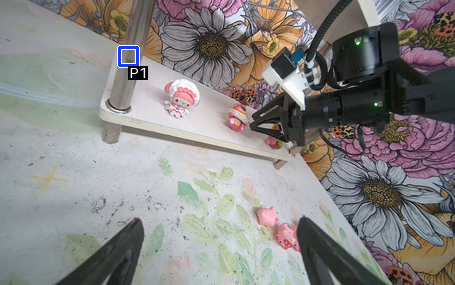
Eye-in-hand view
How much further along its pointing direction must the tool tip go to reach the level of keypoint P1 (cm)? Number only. 14
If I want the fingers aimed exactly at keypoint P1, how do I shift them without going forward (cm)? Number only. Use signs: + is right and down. (-10, -8)
